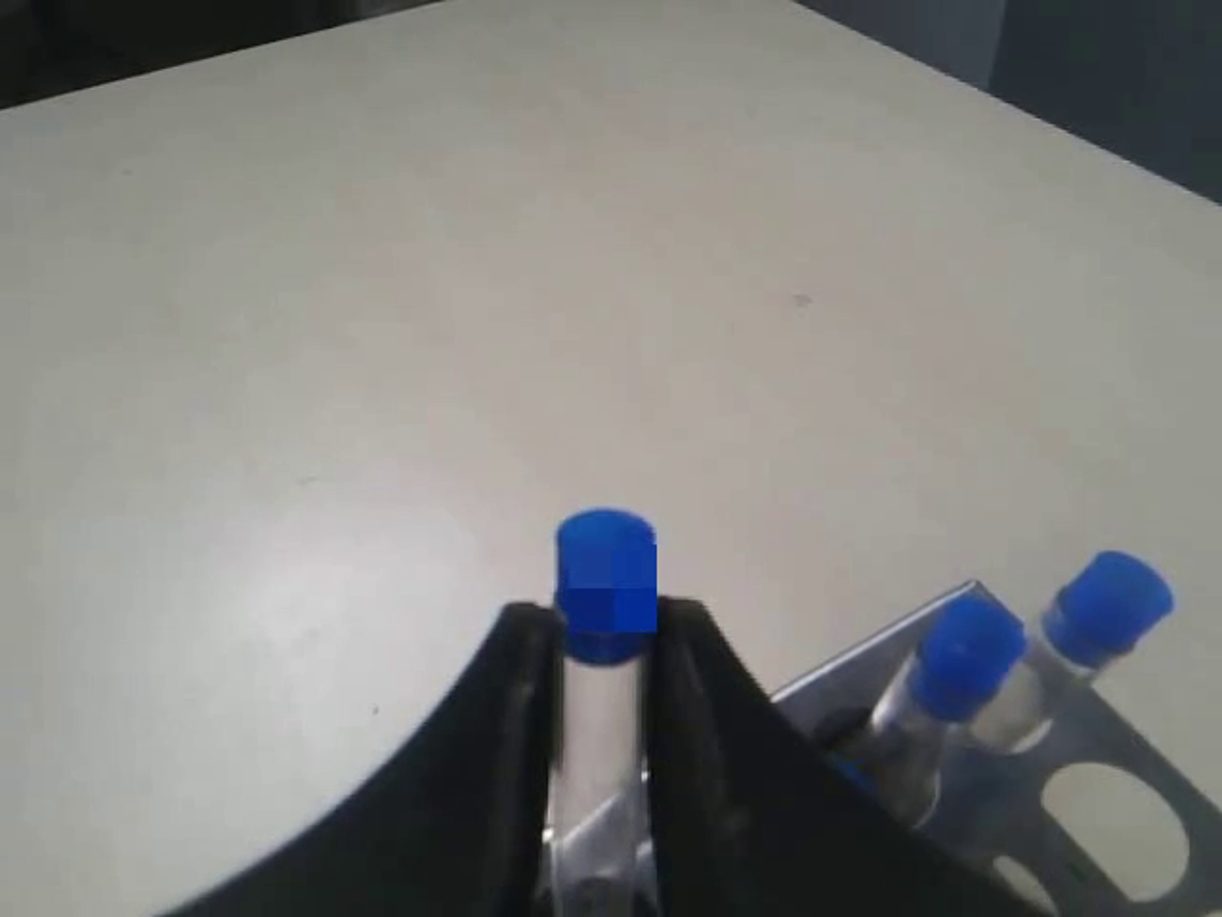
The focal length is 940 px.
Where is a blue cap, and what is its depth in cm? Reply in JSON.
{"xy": [1117, 597], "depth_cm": 13.7}
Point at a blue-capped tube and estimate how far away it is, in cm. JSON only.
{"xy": [608, 648], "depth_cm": 10.4}
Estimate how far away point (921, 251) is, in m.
0.405
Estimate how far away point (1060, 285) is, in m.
0.382
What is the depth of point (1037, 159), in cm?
45.3
